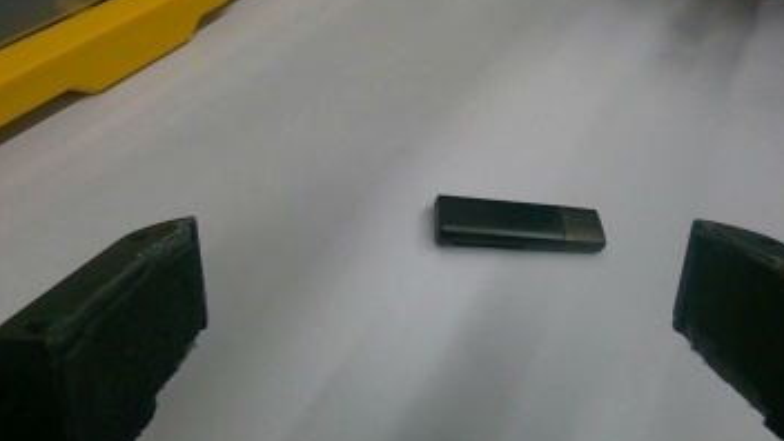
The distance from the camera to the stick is 6.8 inches.
